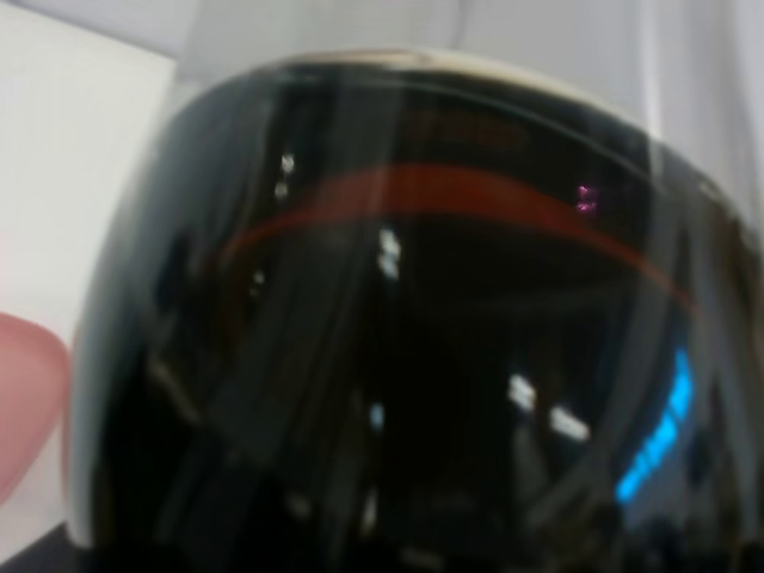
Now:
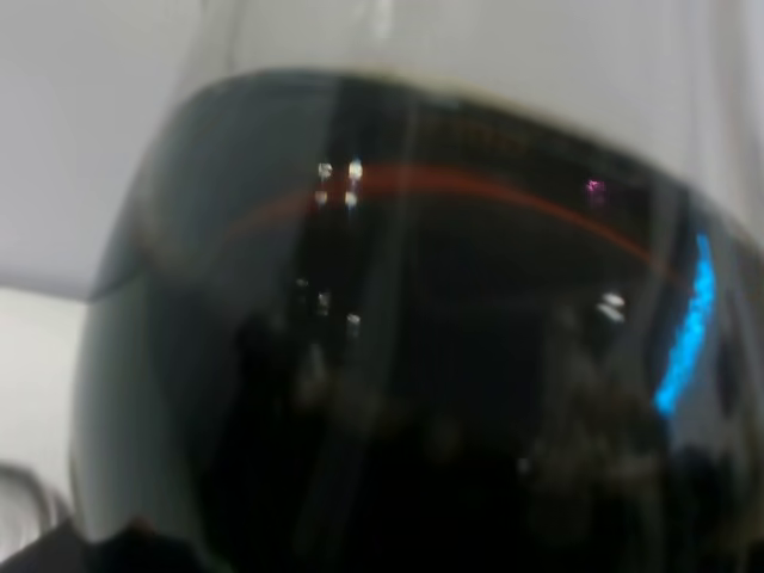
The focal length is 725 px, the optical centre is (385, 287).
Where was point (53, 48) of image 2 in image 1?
out of view
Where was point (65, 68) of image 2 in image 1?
out of view
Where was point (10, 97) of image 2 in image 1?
out of view
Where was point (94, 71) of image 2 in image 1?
out of view
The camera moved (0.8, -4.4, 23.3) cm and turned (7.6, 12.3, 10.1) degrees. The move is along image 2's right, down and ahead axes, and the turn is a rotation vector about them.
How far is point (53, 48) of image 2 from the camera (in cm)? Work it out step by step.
In image 1: out of view, so can't triangulate
Depth ≈ 30.2 cm
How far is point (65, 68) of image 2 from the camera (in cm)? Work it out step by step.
In image 1: out of view, so can't triangulate
Depth ≈ 30.7 cm
